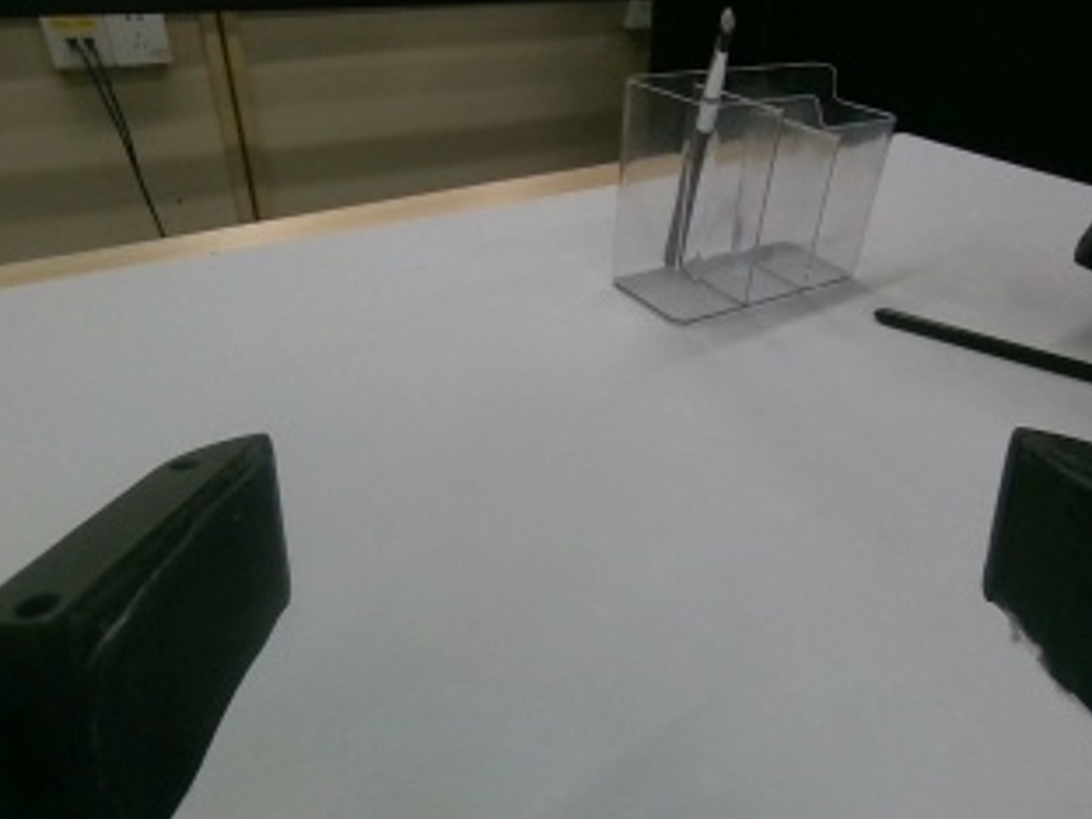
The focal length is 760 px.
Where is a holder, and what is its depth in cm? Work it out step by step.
Position in the image: (775, 222)
Edge pixels: (752, 68), (752, 302)
Apparent size = 302 - 68 = 234 px
True size: about 11.9 cm
Distance from the camera = focal length * true size / apparent size = 760 * 11.9 / 234 = 38.6 cm
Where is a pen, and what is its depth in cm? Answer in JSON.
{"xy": [1083, 369], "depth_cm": 33.2}
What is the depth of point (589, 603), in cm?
21.6
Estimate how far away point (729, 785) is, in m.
0.173
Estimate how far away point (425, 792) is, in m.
0.169
